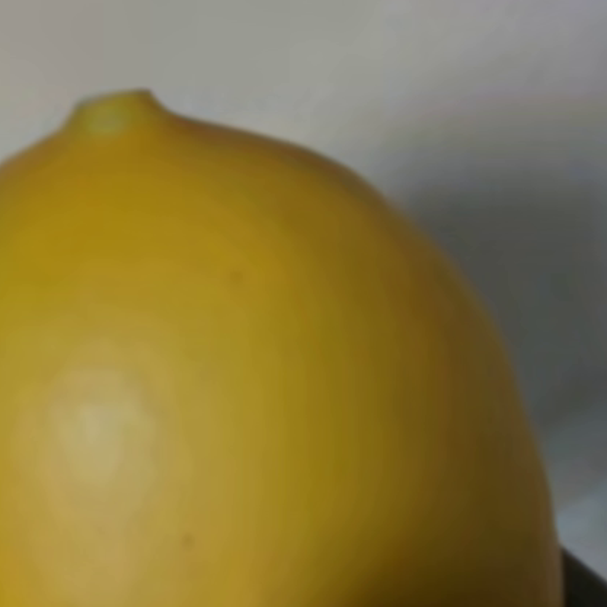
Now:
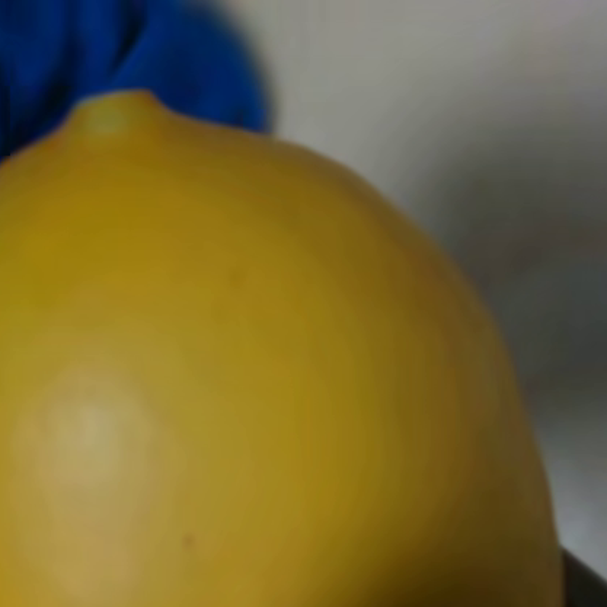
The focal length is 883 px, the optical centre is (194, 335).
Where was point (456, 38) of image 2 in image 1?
out of view
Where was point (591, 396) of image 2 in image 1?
out of view
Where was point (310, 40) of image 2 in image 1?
out of view
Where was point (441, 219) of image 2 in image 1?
out of view
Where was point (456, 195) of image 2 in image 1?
out of view
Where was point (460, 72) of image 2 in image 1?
out of view
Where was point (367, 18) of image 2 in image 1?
out of view
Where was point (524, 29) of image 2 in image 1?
out of view
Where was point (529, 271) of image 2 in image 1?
out of view
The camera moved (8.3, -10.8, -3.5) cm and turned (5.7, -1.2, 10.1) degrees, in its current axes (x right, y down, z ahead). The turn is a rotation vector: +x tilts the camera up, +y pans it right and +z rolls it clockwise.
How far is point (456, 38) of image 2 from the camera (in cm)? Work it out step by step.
Match in image 1: out of view, so can't triangulate
Depth by eye ≈ 25.8 cm
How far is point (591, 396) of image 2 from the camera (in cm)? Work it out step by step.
Match in image 1: out of view, so can't triangulate
Depth by eye ≈ 26.5 cm
